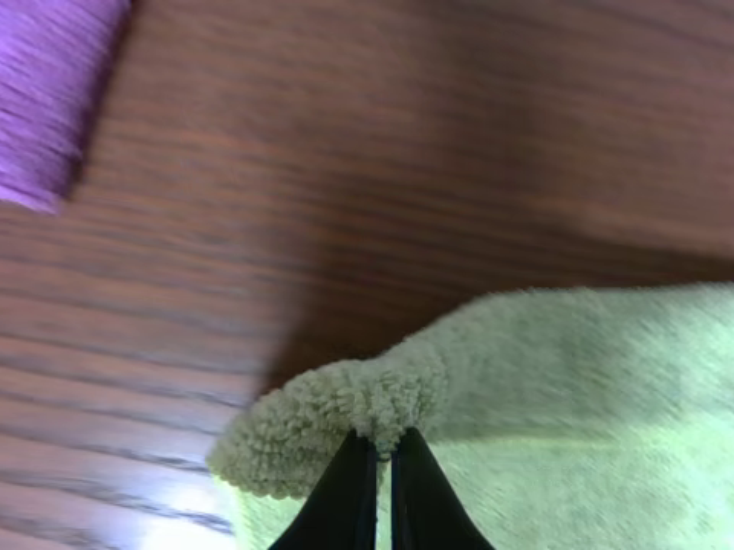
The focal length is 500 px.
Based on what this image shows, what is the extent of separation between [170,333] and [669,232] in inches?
6.31

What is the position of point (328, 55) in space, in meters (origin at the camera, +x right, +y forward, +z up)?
(-0.012, 0.153, 0.068)

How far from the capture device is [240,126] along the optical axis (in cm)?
15.0

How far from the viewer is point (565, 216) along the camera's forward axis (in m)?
0.157

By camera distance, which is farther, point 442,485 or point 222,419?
point 222,419

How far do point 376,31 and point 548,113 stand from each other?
6.0cm

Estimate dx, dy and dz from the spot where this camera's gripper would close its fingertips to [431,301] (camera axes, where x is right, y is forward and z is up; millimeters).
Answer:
(18, 58, 26)

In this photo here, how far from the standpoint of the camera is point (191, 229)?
14.8 cm

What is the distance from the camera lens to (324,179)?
0.497 ft

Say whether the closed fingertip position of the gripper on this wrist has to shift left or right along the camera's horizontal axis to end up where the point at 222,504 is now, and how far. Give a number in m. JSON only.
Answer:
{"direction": "left", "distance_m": 0.044}

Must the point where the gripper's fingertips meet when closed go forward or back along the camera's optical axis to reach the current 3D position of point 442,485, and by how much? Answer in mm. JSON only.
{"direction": "back", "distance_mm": 26}

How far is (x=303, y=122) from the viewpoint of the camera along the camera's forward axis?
0.152 m

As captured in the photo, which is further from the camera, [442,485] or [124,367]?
[124,367]

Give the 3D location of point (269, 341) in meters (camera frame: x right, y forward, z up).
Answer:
(-0.029, 0.149, -0.020)

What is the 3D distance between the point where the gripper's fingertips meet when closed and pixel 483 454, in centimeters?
6.2

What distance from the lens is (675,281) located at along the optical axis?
15.9cm

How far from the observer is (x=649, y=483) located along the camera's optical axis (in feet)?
0.478

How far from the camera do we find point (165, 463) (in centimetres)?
14.6

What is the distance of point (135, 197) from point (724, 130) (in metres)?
0.190

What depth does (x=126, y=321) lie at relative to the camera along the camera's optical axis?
0.146m

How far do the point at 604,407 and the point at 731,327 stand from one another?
0.152ft

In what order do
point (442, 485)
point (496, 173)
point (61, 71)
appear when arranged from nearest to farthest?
point (442, 485) < point (61, 71) < point (496, 173)

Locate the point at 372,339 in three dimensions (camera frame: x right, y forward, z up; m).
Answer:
(0.002, 0.151, -0.020)

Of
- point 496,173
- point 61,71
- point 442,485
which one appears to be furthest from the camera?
point 496,173

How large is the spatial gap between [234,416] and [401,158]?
93 millimetres
